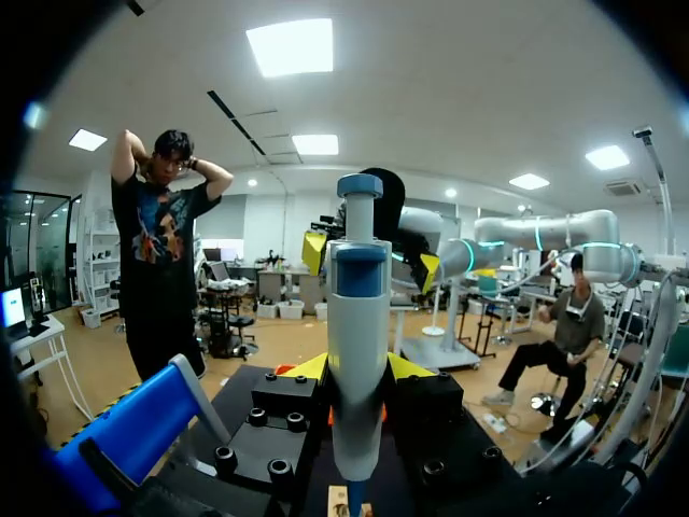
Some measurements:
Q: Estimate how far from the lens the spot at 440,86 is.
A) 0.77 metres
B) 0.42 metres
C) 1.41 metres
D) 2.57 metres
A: C) 1.41 metres
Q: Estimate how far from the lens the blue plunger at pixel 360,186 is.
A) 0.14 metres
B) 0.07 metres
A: B) 0.07 metres
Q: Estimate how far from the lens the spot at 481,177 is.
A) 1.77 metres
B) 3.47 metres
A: B) 3.47 metres
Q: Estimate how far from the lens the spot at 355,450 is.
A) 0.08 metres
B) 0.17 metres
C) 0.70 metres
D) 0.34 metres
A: A) 0.08 metres
